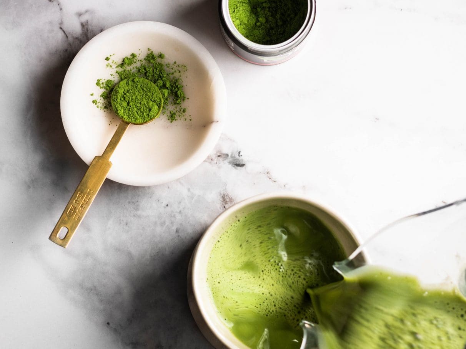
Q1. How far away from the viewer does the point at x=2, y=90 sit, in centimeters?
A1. 54.9

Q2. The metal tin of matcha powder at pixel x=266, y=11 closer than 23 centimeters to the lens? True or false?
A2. False

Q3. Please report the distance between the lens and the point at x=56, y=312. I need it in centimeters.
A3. 53.9

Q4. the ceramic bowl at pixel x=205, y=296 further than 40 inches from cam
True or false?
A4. False

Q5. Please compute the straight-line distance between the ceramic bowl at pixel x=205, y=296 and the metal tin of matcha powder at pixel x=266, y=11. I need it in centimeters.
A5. 19.3

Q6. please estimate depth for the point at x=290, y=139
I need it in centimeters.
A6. 54.7

